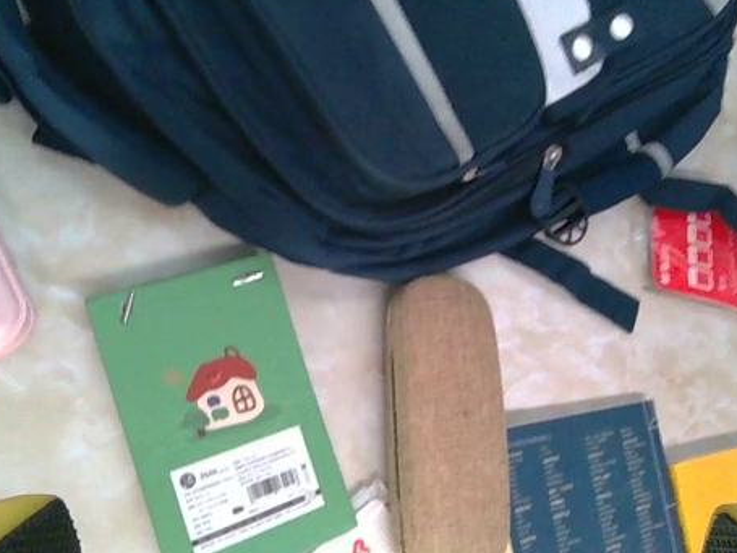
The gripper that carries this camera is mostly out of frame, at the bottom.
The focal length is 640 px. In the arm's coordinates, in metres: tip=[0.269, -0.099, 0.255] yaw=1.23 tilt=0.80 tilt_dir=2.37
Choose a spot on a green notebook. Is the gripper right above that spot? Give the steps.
Green notebook: pixel (216, 424)
Spot straight below the gripper: (196, 484)
Gap right in the image ≈ 0.007 m
Gap up in the image ≈ 0.028 m
Image right, in the arm's axes = (cos(yaw), sin(yaw)) = (cos(1.23), sin(1.23)) = (0.334, 0.942)
Image up, in the arm's axes = (-sin(yaw), cos(yaw)) = (-0.942, 0.334)
Move = gap right · image right + gap up · image up = 0.007 · (0.334, 0.942) + 0.028 · (-0.942, 0.334) = (-0.024, 0.016) m
Target = tip + move = (0.269, -0.099) + (-0.024, 0.016) = (0.245, -0.083) m
Distance to move = √((-0.024)² + 0.016²) = 0.029 m
Lined up (within 0.02 m)? 0.029 ≥ 0.02, so no
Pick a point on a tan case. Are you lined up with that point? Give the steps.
Tan case: pixel (443, 424)
Spot straight below the gripper: (196, 484)
Gap right in the image ≈ 0.116 m
Gap up in the image ≈ 0.029 m
Image right, in the arm's axes = (cos(yaw), sin(yaw)) = (cos(1.23), sin(1.23)) = (0.334, 0.942)
Image up, in the arm's axes = (-sin(yaw), cos(yaw)) = (-0.942, 0.334)
Move = gap right · image right + gap up · image up = 0.116 · (0.334, 0.942) + 0.029 · (-0.942, 0.334) = (0.011, 0.119) m
Target = tip + move = (0.269, -0.099) + (0.011, 0.119) = (0.280, 0.020) m
Distance to move = √(0.011² + 0.119²) = 0.120 m
Lined up (within 0.02 m)? 0.120 ≥ 0.02, so no
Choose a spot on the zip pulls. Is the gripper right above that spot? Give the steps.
Zip pulls: pixel (548, 180)
Spot straight below the gripper: (196, 484)
Gap right in the image ≈ 0.185 m
Gap up in the image ≈ 0.172 m
Image right, in the arm's axes = (cos(yaw), sin(yaw)) = (cos(1.23), sin(1.23)) = (0.334, 0.942)
Image up, in the arm's axes = (-sin(yaw), cos(yaw)) = (-0.942, 0.334)
Move = gap right · image right + gap up · image up = 0.185 · (0.334, 0.942) + 0.172 · (-0.942, 0.334) = (-0.100, 0.232) m
Target = tip + move = (0.269, -0.099) + (-0.100, 0.232) = (0.169, 0.133) m
Distance to move = √((-0.100)² + 0.232²) = 0.253 m
Lined up (within 0.02 m)? 0.253 ≥ 0.02, so no
